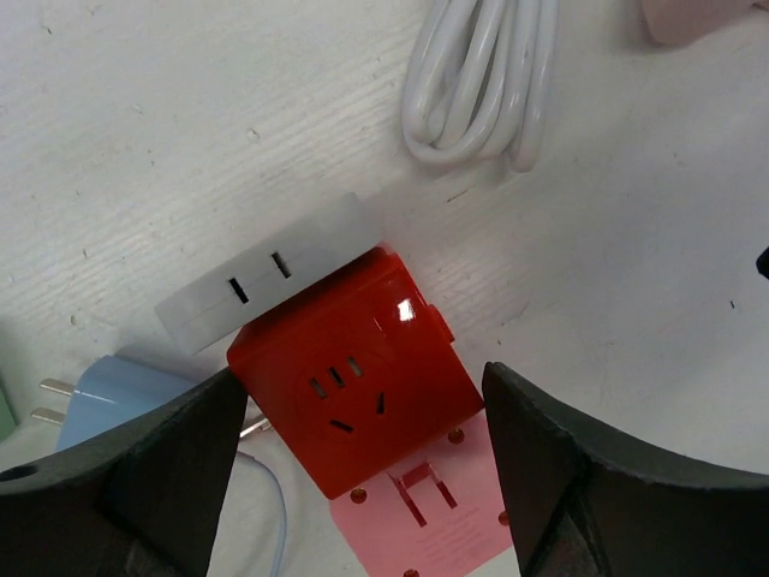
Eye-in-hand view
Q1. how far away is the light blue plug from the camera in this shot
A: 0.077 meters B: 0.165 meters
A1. B

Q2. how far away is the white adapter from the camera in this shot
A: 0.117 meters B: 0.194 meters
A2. A

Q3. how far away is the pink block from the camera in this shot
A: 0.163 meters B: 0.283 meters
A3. A

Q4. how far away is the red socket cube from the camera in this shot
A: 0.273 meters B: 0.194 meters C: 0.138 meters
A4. C

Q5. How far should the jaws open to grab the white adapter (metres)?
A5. 0.015 meters

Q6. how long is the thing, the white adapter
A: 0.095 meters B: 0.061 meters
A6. B

